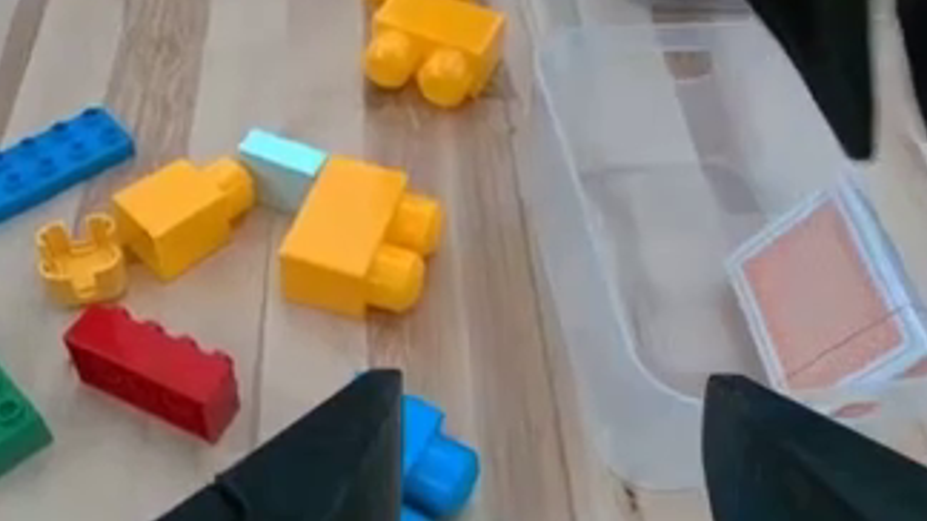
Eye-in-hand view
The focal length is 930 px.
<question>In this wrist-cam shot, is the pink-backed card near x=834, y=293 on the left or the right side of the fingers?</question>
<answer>Right.</answer>
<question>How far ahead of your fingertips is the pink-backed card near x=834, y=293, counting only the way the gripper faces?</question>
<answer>259 millimetres.</answer>
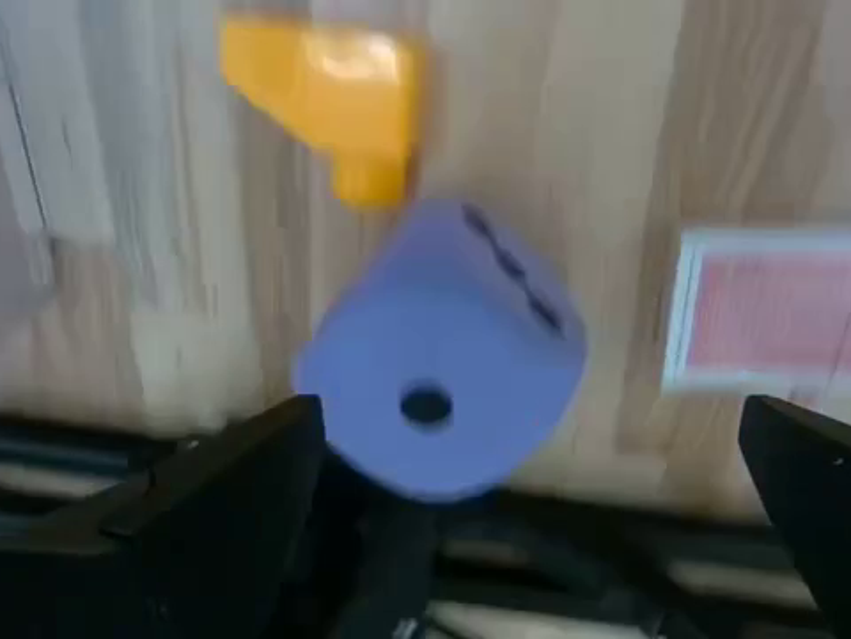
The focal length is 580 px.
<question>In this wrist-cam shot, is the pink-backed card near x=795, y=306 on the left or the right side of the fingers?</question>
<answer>Right.</answer>
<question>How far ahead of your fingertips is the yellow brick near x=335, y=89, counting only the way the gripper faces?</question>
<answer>104 millimetres.</answer>
